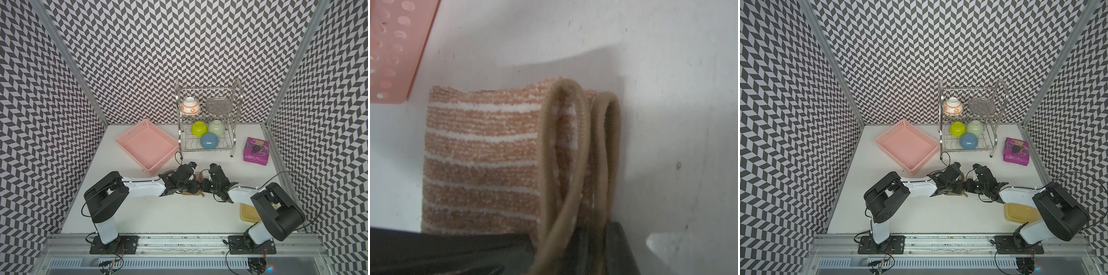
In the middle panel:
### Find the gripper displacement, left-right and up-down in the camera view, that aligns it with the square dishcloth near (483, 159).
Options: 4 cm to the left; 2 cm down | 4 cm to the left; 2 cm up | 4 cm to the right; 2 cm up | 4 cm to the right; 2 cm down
4 cm to the left; 2 cm up

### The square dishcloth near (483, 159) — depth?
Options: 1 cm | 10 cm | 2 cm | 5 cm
10 cm

